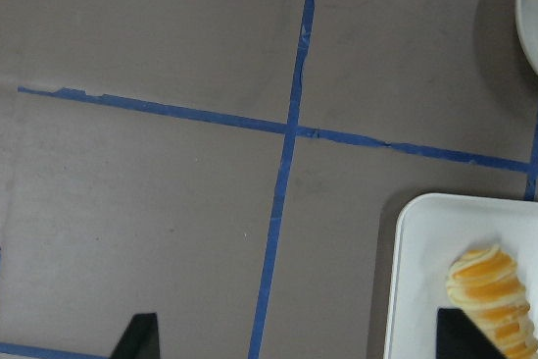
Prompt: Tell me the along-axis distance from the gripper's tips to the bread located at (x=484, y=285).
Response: 22.6 centimetres

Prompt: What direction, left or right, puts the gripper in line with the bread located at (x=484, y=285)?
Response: right

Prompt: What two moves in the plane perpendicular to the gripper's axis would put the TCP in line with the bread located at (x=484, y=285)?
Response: right 18.1 centimetres and down 8.0 centimetres

